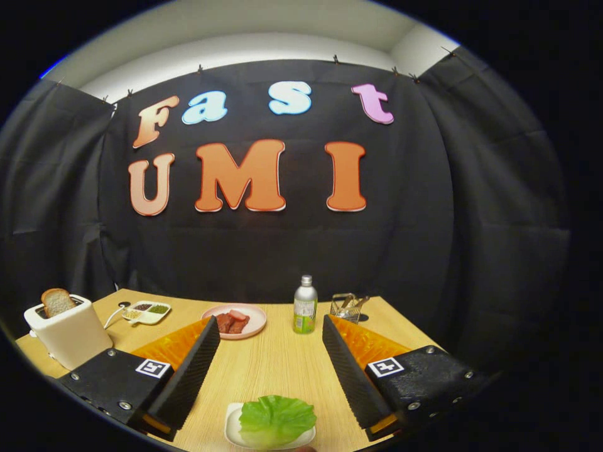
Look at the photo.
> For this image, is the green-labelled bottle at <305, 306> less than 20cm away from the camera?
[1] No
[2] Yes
1
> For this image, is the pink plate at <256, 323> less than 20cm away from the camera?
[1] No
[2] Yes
1
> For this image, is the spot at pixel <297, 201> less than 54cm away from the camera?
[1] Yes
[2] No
2
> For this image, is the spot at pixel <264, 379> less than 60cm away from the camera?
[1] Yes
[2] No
1
